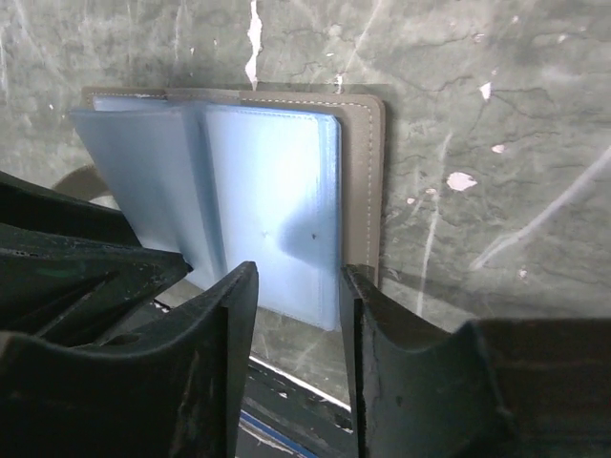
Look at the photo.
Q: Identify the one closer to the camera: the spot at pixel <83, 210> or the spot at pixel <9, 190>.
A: The spot at pixel <9, 190>, it seems.
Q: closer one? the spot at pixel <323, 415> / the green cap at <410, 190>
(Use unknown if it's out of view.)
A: unknown
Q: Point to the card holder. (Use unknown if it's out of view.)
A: <363, 181>
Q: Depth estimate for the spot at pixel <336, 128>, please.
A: The camera is 12.7 cm from the spot at pixel <336, 128>.
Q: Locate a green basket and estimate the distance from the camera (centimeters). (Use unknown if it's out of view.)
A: unknown
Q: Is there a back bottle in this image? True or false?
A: false
